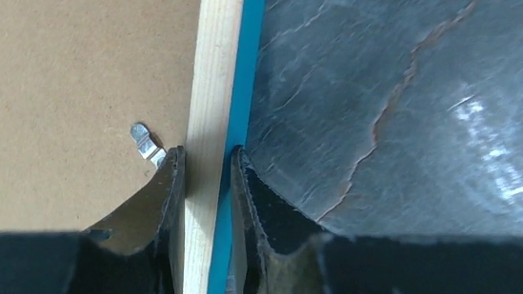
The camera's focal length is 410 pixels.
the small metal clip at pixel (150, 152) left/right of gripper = Left
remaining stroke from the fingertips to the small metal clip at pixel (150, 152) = 1.2 centimeters
